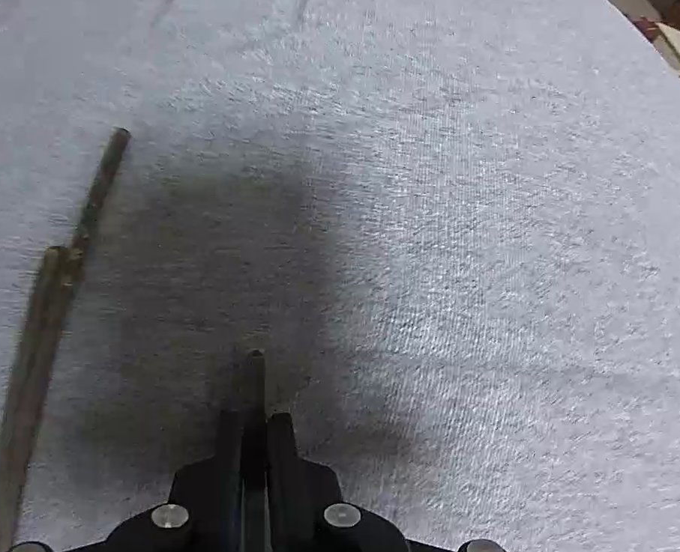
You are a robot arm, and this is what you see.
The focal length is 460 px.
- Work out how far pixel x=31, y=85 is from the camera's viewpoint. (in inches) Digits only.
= 6.5
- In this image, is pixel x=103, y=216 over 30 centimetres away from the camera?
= No
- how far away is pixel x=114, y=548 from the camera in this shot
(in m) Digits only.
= 0.058
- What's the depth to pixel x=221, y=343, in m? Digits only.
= 0.134
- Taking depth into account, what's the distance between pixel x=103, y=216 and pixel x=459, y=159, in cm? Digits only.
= 13.3
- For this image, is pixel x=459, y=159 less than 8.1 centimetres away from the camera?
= No
